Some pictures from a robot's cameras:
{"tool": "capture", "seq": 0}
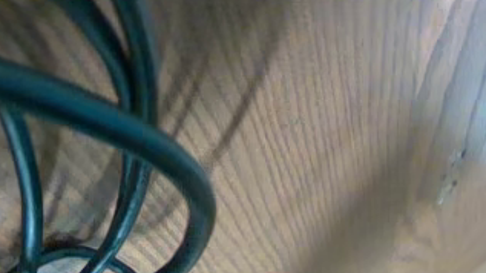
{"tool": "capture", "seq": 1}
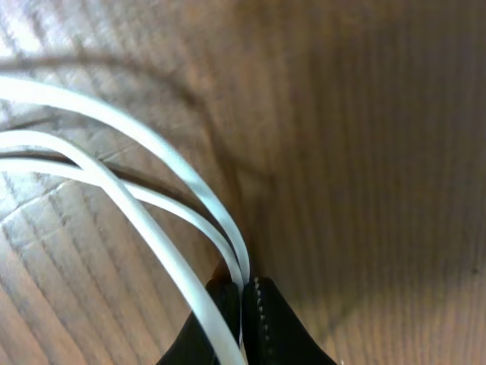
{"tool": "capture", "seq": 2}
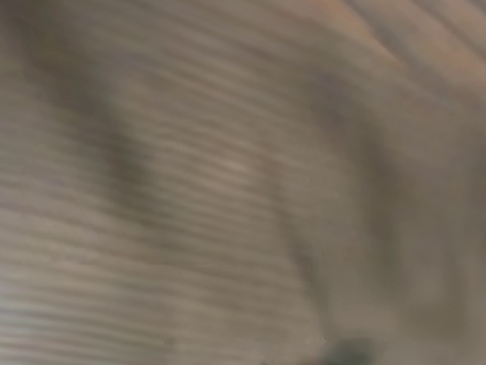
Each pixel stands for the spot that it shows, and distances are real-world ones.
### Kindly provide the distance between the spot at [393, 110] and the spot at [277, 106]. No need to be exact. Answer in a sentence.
distance from the spot at [393, 110] to the spot at [277, 106] is roughly 5 centimeters

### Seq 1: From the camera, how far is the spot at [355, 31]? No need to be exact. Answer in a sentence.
Along the camera's viewing axis, the spot at [355, 31] is 7 centimeters out.

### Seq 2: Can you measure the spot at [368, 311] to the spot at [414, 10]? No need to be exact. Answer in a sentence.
In the real scene, the spot at [368, 311] and the spot at [414, 10] are separated by 11 centimeters, point to point.

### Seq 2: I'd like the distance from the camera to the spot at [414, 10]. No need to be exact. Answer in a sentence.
The estimated depth of the spot at [414, 10] from the camera is 28 centimeters.

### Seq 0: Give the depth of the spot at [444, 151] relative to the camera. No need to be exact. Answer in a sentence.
Measured from the camera, the spot at [444, 151] is 31 centimeters away.

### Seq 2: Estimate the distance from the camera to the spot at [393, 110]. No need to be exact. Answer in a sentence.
The camera sees the spot at [393, 110] at a depth of 28 centimeters.

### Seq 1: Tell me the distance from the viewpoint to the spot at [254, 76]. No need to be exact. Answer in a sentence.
The distance from the camera to the spot at [254, 76] is 7 centimeters.

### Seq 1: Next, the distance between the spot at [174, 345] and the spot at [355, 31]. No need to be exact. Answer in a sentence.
The spot at [174, 345] and the spot at [355, 31] sit about 7 centimeters from each other.

